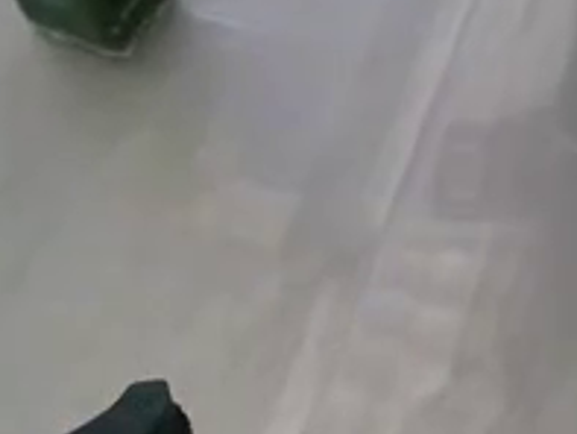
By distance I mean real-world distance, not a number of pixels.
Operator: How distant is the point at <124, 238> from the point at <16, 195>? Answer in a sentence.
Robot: The distance from the point at <16, 195> to the point at <124, 238> is 44 mm.
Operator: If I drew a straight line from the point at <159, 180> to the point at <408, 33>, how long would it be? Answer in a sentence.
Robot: A string stretched from the point at <159, 180> to the point at <408, 33> would measure 105 mm.
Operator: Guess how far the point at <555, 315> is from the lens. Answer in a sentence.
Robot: From the viewpoint of this photo, the point at <555, 315> is 288 mm away.
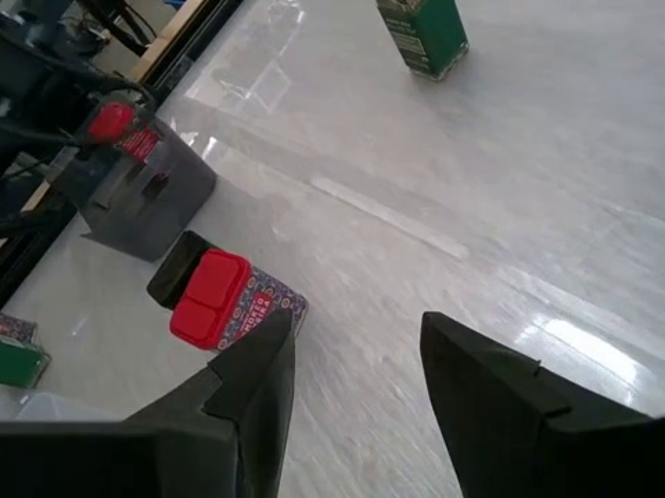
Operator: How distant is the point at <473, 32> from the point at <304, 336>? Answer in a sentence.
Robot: The distance from the point at <304, 336> to the point at <473, 32> is 314 mm.
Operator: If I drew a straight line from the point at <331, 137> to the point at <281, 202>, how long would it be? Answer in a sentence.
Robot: A string stretched from the point at <331, 137> to the point at <281, 202> would measure 82 mm.
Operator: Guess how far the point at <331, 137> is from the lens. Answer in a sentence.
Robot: From the viewpoint of this photo, the point at <331, 137> is 446 mm away.
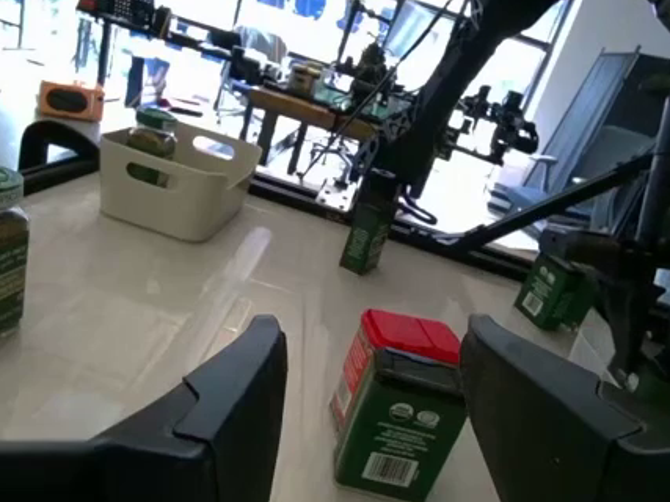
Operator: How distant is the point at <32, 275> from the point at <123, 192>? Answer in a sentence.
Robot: The distance from the point at <123, 192> to the point at <32, 275> is 185 mm.
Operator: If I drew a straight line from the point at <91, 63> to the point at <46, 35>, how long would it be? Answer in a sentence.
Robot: A string stretched from the point at <91, 63> to the point at <46, 35> would measure 455 mm.
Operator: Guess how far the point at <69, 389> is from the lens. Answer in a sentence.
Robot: From the viewpoint of this photo, the point at <69, 389> is 344 mm away.
